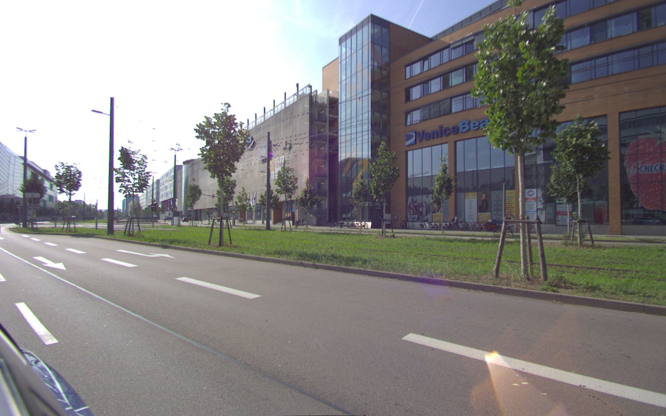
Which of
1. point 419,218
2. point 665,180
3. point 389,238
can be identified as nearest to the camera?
point 389,238

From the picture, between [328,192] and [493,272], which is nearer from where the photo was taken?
[493,272]

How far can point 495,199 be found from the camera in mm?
37619

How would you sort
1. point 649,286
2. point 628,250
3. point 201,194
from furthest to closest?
point 201,194 > point 628,250 > point 649,286

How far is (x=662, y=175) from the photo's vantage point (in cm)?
2814

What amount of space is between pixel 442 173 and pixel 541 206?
10.9 meters

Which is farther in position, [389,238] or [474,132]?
[474,132]

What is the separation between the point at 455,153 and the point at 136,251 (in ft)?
119

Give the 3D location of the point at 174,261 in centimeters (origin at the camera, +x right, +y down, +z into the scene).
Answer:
(-495, 172, 1118)

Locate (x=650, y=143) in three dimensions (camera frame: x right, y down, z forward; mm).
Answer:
(26689, -5077, 28663)

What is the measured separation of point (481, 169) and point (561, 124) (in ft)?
114

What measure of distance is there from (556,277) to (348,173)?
45167mm

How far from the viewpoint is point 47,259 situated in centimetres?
1258

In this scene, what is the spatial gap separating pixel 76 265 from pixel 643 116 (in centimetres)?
4509

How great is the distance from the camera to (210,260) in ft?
37.0

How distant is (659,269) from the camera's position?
9.78 metres

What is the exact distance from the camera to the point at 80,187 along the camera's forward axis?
30.9 meters

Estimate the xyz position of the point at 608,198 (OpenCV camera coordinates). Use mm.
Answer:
(24556, -752, 30244)

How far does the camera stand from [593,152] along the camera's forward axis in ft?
52.0

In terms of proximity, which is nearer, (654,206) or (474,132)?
(654,206)

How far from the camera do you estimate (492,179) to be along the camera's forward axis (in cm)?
3792

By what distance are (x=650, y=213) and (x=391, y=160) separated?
23.1 meters

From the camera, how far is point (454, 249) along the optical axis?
16498mm
